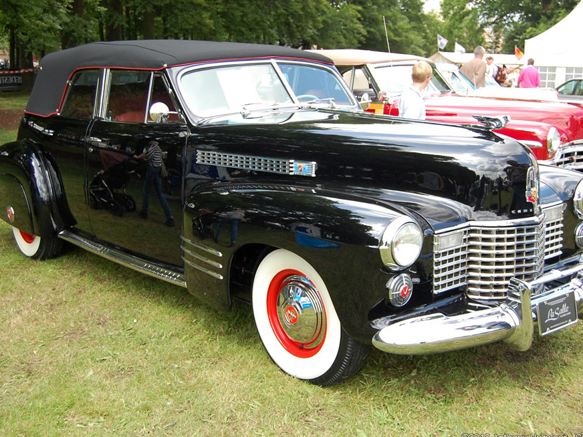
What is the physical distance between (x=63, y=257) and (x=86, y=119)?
145 centimetres

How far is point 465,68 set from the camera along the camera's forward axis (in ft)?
36.5

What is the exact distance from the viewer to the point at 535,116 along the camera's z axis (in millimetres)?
6710

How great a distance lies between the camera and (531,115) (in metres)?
6.76

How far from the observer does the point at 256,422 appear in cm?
292

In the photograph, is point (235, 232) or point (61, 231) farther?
point (61, 231)

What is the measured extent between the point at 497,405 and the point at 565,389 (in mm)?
431

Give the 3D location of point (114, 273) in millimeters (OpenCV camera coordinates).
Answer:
(-1482, 462, 4973)

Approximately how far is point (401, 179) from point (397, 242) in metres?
0.55

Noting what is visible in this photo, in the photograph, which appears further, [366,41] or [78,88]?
[366,41]

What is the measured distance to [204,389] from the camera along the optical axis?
127 inches

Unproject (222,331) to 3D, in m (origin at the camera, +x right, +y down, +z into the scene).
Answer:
(-0.45, 0.74, 3.88)

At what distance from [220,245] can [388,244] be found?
1055 millimetres

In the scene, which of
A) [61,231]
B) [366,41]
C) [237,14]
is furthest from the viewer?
[366,41]

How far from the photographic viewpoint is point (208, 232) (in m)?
3.37

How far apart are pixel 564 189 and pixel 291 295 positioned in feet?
6.02

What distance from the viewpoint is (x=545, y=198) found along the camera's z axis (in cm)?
342

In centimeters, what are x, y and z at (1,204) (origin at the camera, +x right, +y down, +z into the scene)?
(-251, -12, 515)

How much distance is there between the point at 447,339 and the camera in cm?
268

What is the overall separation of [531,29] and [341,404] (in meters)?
42.7

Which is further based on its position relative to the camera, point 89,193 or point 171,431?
point 89,193

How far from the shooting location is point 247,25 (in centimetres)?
2207

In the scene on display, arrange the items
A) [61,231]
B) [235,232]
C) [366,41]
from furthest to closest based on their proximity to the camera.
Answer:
1. [366,41]
2. [61,231]
3. [235,232]
